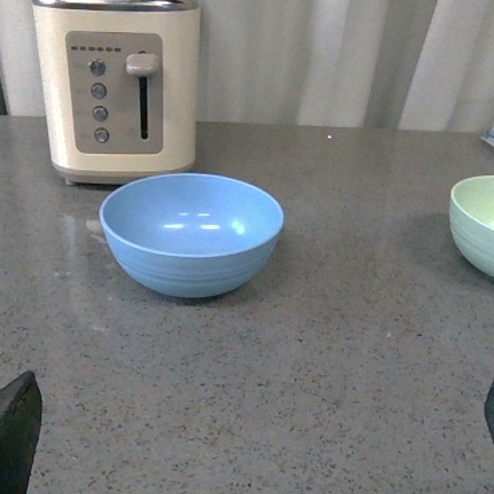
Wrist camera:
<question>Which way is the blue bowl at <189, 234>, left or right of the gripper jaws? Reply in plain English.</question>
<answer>Left, judging by the image.</answer>
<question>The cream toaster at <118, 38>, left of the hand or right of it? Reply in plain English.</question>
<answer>For the cream toaster at <118, 38>, it's left.</answer>
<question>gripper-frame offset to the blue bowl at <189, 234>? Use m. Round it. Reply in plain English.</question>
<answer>Move the gripper 0.02 m left, 0.13 m down and 0.34 m forward.</answer>
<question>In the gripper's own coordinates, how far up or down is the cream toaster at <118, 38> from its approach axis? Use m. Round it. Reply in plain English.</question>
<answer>Shift 0.02 m up to line up.</answer>
